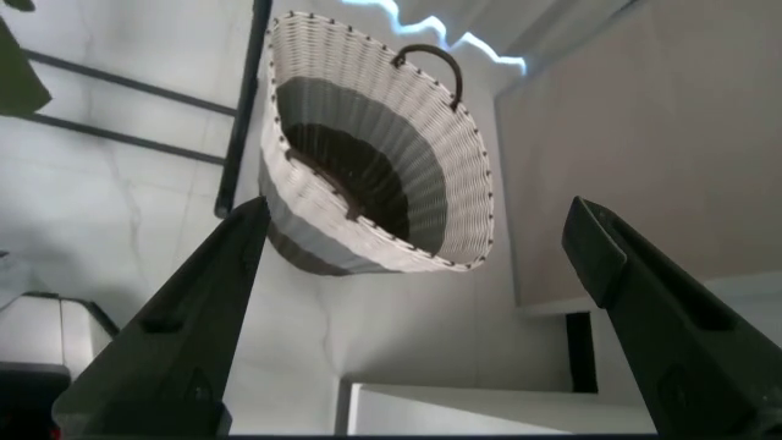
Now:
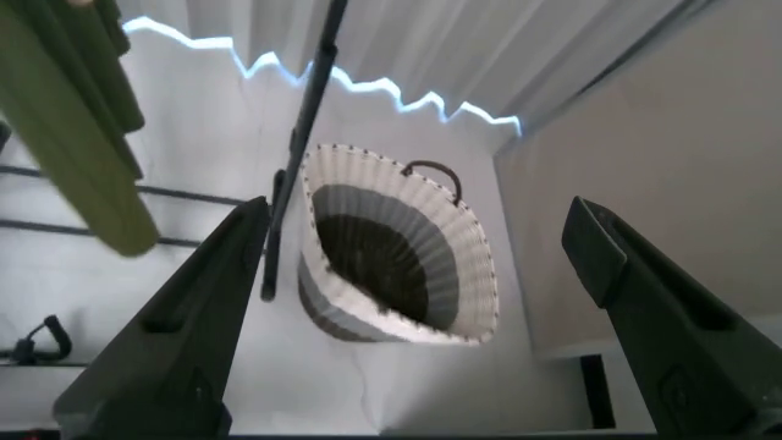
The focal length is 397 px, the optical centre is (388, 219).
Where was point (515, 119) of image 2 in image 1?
[520, 60]
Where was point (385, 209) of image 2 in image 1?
[367, 119]
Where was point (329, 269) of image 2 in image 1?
[289, 155]
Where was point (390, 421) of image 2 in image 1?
[353, 366]
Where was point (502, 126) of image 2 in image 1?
[507, 66]
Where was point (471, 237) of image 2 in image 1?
[467, 151]
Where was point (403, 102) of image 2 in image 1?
[401, 22]
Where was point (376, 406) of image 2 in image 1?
[339, 349]
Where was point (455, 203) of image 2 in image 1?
[452, 107]
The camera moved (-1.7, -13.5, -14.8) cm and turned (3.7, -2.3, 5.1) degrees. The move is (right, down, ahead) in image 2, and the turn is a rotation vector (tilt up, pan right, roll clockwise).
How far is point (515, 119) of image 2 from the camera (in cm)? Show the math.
Match in image 1: (520, 60)
Lens distortion: small
Corrected for the turn = (520, 60) rotated by (-3.7, 2.3, -5.1) degrees = (521, 76)
Parallax in y = 76 − 119 = -43 px
Pixels from centre = 76 − 219 = -143 px
Depth = (focal length × move down − pixels from centre × move ahead) / parallax = (397 × (-13.5) − (-143) × (-14.8)) / (-43) = (-5359.5 − 2116.4) / (-43) = -7475.9 / (-43) = 173.9 cm
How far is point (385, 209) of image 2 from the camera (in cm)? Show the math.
Match in image 1: (367, 119)
Lens distortion: small
Corrected for the turn = (367, 119) rotated by (-3.7, 2.3, -5.1) degrees = (376, 147)
Parallax in y = 147 − 209 = -62 px
Pixels from centre = 147 − 219 = -72 px
Depth = (focal length × move down − pixels from centre × move ahead) / parallax = (397 × (-13.5) − (-72) × (-14.8)) / (-62) = (-5359.5 − 1065.6) / (-62) = -6425.1 / (-62) = 103.6 cm
